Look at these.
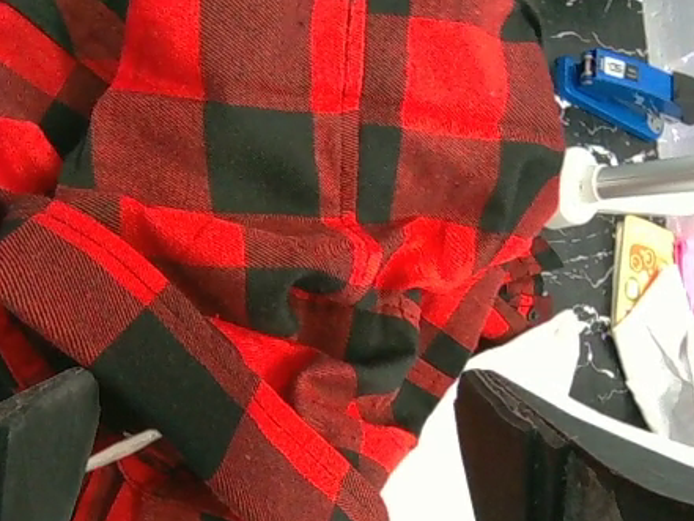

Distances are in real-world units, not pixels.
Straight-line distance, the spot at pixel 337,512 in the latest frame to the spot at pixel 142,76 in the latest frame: 14.8 centimetres.
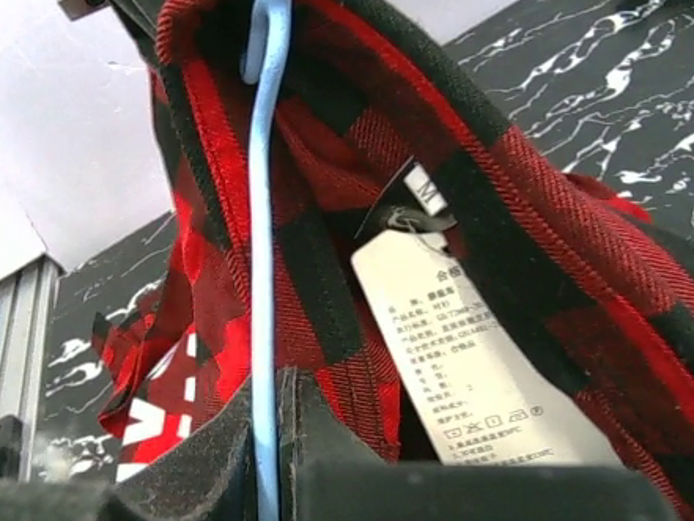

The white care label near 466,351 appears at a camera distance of 15.3 centimetres.
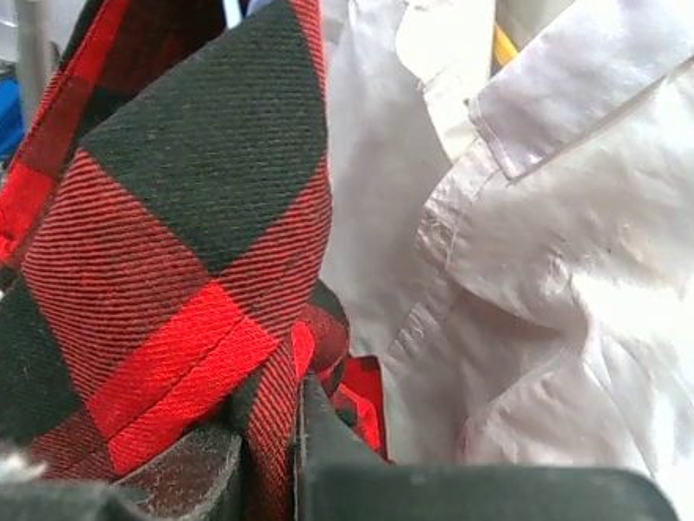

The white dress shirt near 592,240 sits 28.3 centimetres from the camera.
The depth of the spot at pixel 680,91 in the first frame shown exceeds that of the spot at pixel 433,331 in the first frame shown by 24.1 centimetres.
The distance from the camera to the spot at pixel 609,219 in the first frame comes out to 53.8 centimetres.
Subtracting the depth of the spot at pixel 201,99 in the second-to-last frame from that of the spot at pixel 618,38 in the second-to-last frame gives 34.8 centimetres.
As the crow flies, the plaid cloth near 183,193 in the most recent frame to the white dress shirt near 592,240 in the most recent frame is 23.3 centimetres.
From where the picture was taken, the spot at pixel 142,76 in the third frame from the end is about 19.8 centimetres away.
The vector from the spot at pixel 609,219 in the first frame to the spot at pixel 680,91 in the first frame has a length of 11.0 centimetres.
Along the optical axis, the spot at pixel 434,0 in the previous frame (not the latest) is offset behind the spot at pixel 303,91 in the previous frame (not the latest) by 44.8 centimetres.
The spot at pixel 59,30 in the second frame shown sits 50.2 centimetres from the camera.
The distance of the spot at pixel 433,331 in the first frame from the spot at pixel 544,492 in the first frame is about 17.7 centimetres.
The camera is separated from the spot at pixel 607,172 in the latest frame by 26.9 centimetres.
